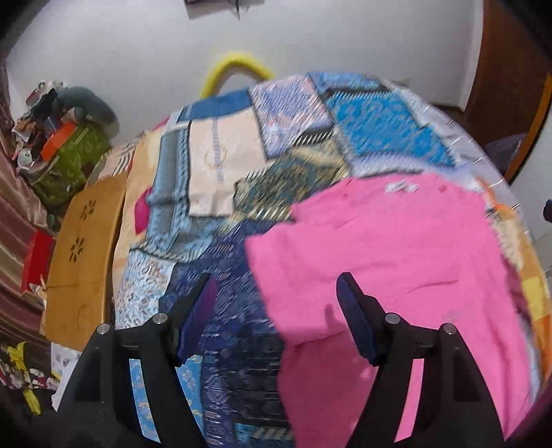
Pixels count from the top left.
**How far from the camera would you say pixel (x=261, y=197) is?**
Roughly 341mm.

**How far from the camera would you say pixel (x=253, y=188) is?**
Roughly 370mm.

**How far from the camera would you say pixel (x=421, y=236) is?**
Roughly 198mm.

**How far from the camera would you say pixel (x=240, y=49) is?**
Roughly 899mm.

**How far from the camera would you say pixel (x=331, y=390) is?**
Roughly 141mm.

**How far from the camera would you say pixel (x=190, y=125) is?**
Roughly 460mm.

